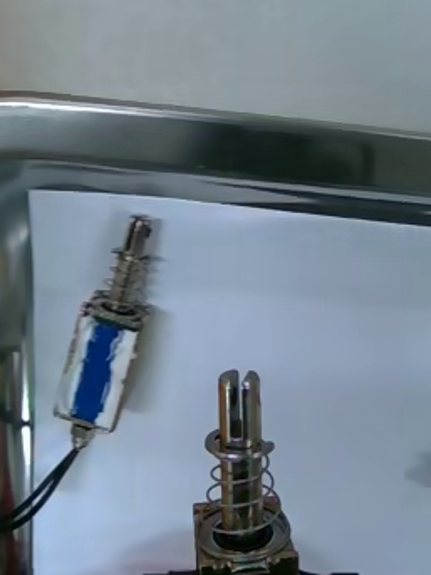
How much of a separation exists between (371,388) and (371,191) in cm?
6.5

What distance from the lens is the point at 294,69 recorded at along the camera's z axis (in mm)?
144

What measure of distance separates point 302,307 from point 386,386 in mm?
33

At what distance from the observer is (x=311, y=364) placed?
0.169 metres

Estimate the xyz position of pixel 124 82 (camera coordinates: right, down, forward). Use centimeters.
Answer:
(-2.0, -4.5, 14.5)

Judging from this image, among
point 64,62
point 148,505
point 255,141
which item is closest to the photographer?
point 255,141

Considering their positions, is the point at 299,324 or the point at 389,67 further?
the point at 299,324

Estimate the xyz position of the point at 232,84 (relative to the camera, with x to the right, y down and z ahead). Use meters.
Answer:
(0.004, -0.045, 0.145)

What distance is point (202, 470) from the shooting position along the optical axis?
0.593ft

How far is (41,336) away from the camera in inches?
6.50

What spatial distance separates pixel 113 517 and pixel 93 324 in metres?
0.066

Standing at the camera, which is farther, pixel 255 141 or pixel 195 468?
pixel 195 468

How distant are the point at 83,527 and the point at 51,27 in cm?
13.1

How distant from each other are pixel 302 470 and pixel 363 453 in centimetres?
1.7

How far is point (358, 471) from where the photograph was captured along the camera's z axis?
0.182 metres

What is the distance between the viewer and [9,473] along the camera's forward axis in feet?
0.577

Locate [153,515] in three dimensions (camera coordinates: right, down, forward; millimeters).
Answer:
(-17, 64, 186)

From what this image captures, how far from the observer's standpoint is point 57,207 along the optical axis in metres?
0.153

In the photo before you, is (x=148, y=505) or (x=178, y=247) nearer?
(x=178, y=247)

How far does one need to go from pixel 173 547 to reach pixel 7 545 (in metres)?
0.046

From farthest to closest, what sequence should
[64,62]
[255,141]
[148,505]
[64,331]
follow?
[148,505]
[64,331]
[64,62]
[255,141]

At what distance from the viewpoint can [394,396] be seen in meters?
0.173

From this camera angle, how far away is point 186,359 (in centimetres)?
16.8
